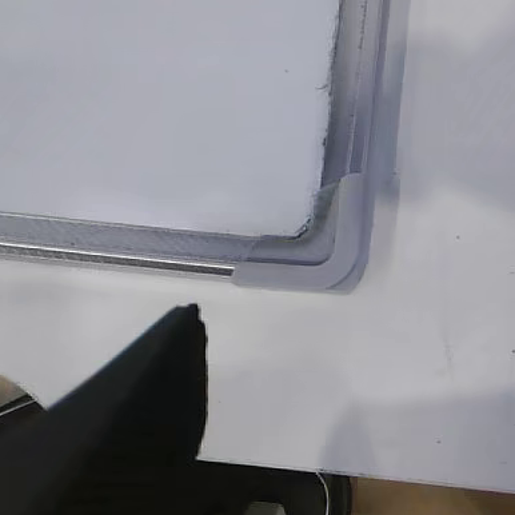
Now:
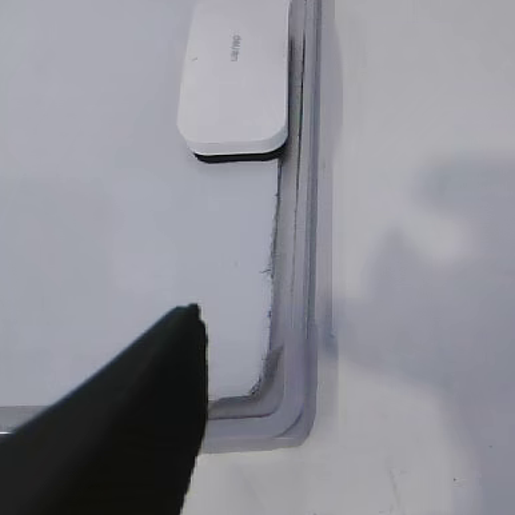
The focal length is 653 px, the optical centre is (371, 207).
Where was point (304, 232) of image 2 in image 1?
[373, 39]
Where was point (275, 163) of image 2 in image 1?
out of view
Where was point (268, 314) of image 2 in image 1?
[323, 142]
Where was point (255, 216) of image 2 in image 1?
[313, 9]
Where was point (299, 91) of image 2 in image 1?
out of view
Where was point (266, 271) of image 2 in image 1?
[323, 87]
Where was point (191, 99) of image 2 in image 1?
out of view
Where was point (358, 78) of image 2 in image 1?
out of view
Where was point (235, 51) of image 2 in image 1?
out of view
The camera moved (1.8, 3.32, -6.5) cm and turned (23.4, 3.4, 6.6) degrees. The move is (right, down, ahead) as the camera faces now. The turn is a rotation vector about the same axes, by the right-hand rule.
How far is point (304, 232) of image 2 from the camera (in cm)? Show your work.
In image 1: (373, 39)
Lens distortion: small
Corrected for the turn = (373, 39) rotated by (-23.4, -3.4, -6.6) degrees = (330, 313)
Disparity in y = 313 - 232 = 81 px
Pixels from centre = 313 - 207 = 106 px
Depth = (focal length * move down - pixels from centre * move ahead) / disparity = (653 * 3.32 - 106 * (-6.5)) / 81 = (2167.96 - (-689)) / 81 = 2856.96 / 81 = 35.3 cm
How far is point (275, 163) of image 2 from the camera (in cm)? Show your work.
In image 1: out of view, so can't triangulate
Depth ≈ 38.1 cm
